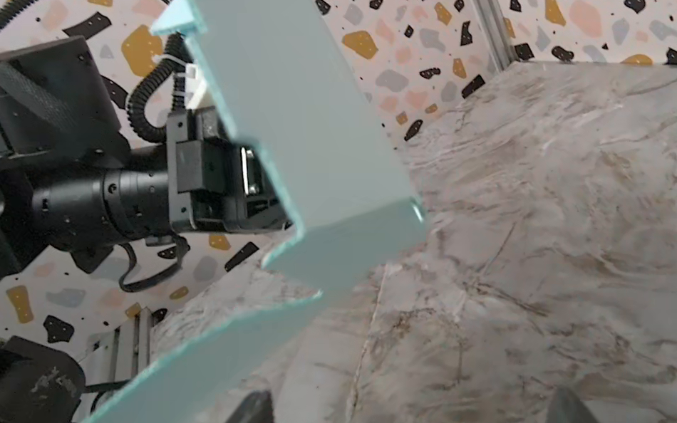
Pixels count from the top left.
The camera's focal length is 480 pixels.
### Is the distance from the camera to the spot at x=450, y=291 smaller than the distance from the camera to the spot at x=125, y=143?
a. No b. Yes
a

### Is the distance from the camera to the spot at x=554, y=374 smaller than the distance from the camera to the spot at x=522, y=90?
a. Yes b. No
a

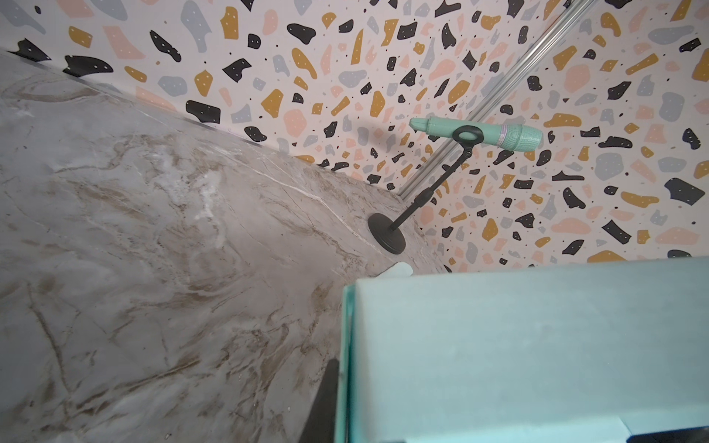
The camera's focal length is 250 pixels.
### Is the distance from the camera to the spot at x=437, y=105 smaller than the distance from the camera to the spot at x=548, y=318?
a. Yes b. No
b

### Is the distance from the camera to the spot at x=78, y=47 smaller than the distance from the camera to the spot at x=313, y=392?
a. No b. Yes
a

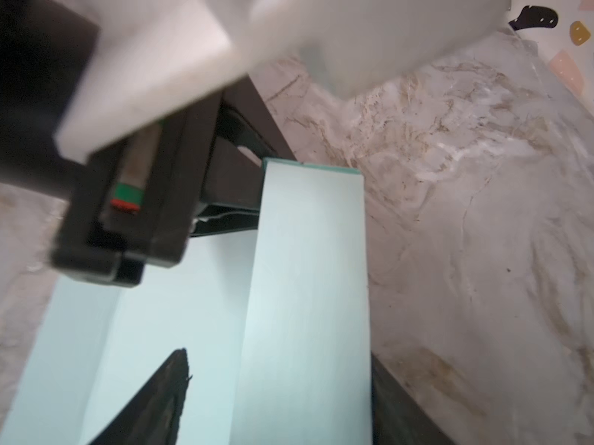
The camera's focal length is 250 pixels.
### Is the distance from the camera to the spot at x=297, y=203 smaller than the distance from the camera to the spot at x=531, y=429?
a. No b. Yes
b

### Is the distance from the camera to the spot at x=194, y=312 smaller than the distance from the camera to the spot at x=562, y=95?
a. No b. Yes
b

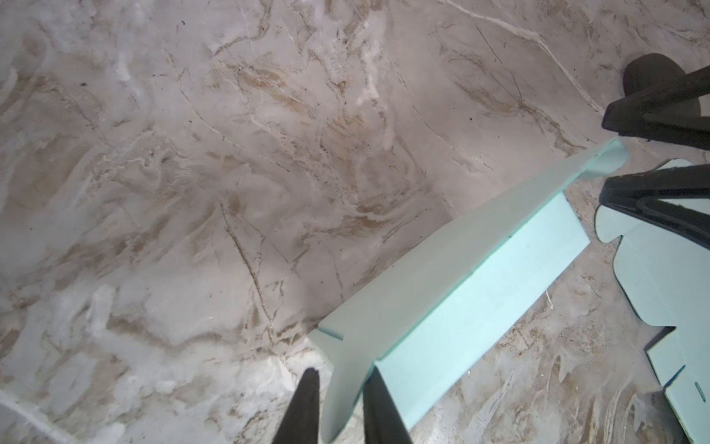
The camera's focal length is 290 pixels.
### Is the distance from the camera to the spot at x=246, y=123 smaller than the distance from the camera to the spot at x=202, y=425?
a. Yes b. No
b

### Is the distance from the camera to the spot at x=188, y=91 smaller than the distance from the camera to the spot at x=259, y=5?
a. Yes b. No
a

